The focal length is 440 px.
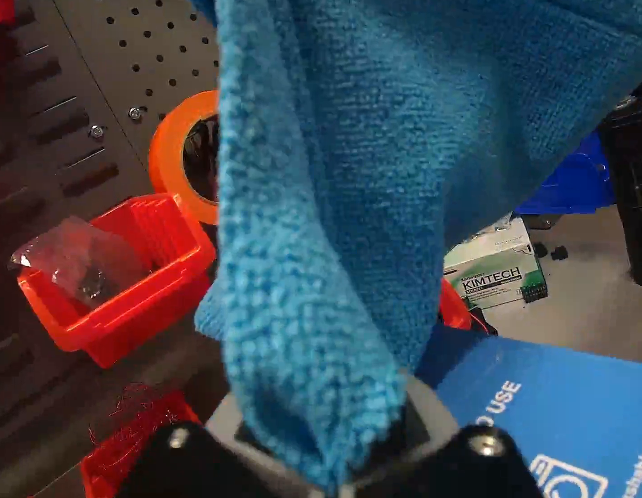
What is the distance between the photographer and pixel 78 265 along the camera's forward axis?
0.893 feet

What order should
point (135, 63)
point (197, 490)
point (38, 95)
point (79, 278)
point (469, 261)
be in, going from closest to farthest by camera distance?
point (197, 490) → point (79, 278) → point (38, 95) → point (135, 63) → point (469, 261)

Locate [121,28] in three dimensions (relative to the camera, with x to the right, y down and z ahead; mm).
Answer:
(-186, -202, 379)

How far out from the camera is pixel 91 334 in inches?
9.34

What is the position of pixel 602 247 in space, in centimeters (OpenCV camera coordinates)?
(37.3, 0.0, 54.6)

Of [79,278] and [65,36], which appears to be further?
[65,36]

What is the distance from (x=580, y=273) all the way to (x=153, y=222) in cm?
49.5

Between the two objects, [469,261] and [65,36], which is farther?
[469,261]

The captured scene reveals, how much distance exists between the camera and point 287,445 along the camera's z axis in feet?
0.264

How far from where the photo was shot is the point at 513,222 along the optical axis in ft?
1.843

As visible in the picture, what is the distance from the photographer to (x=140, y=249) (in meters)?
0.367

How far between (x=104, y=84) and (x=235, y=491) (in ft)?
1.316

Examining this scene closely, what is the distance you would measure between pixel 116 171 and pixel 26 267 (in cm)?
16.4

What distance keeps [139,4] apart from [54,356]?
33.1 centimetres

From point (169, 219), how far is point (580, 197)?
0.445 m

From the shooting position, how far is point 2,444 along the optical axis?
34.0 centimetres

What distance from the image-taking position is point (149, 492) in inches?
2.79

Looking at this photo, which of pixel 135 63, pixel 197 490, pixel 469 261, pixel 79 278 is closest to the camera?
pixel 197 490

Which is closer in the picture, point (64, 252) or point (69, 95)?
point (64, 252)

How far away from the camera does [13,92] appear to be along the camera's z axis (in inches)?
13.23

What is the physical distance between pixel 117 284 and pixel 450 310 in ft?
0.830

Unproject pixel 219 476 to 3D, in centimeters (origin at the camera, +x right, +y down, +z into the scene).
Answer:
(-1.8, 4.0, 7.5)

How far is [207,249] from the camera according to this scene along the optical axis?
0.271 metres
